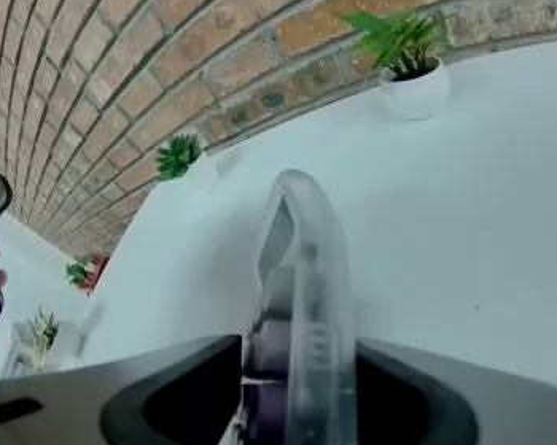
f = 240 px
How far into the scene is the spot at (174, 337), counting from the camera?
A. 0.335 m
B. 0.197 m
B. 0.197 m
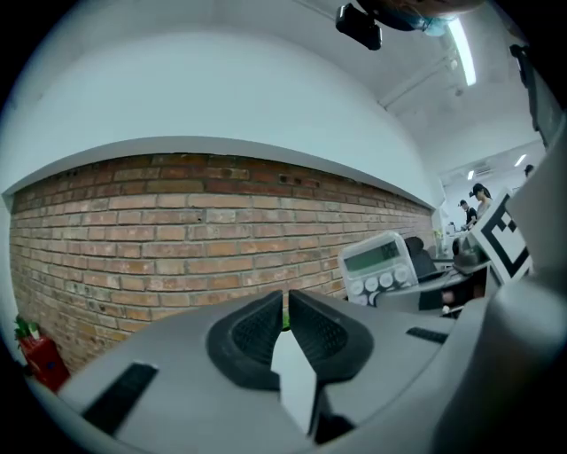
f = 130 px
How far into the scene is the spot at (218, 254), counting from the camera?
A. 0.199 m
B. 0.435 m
B. 0.435 m
